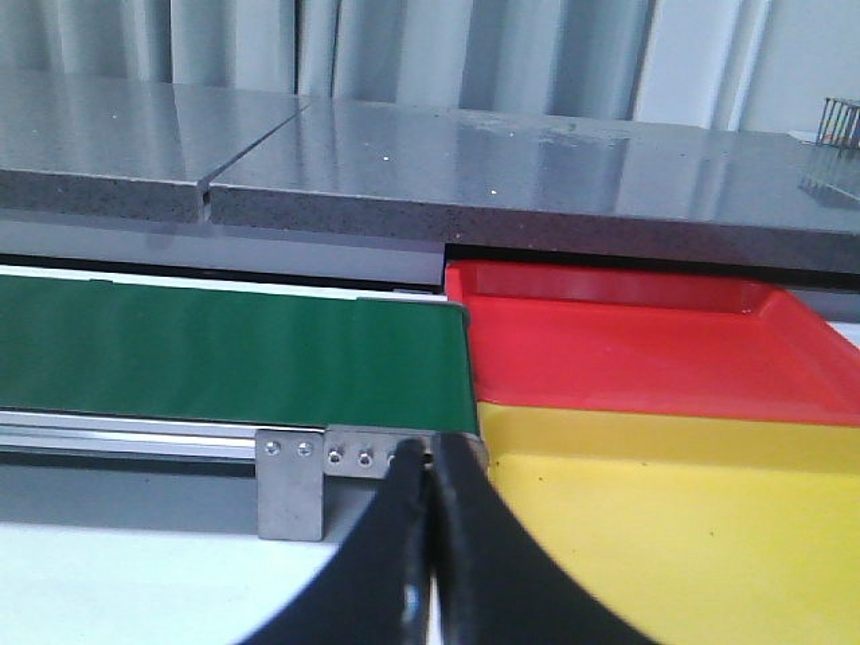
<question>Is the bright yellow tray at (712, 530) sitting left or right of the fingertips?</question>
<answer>Right.</answer>
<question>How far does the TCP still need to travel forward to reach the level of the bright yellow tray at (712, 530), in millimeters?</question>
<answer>~208mm.</answer>
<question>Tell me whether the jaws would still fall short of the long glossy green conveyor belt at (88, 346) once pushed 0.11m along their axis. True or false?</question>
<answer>True.</answer>
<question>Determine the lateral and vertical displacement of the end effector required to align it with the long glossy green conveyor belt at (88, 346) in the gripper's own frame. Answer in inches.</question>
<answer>Left 7.7in, then down 3.2in.</answer>
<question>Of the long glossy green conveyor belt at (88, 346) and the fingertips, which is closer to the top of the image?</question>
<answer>The long glossy green conveyor belt at (88, 346).</answer>
